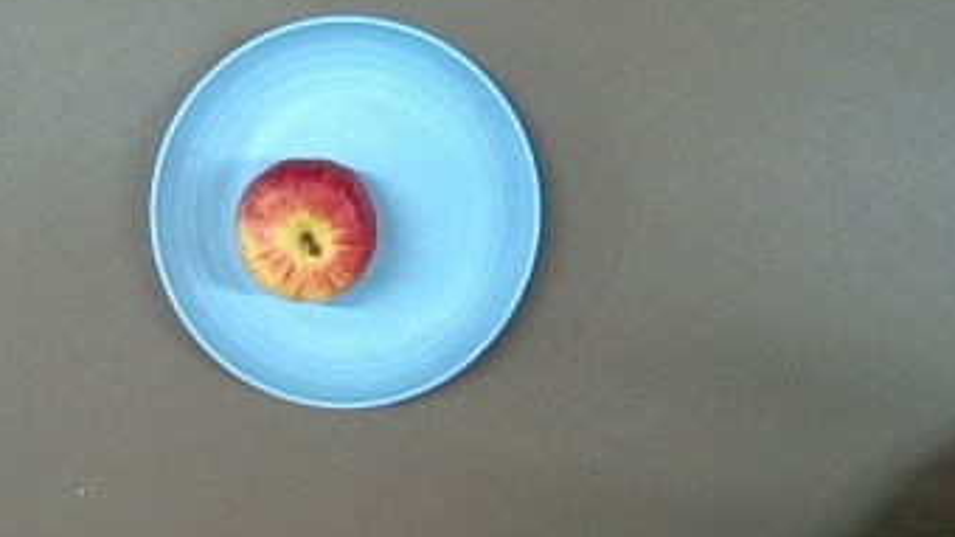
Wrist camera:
Should a rope on the apple be pulled rightwards to centre it in the frame? -> Yes.
When carrying the blue plate at pixel 374,94 past obstacles, does the arm need more clearance than with the apple? -> Yes.
Shooting from very close at one fixed distance, which of the apple or the blue plate at pixel 374,94 would need fewer photos stitched together to cover all of it? -> The apple.
Left or right: which direction should I push the apple to widen its gap from the photo's centre line? -> Left.
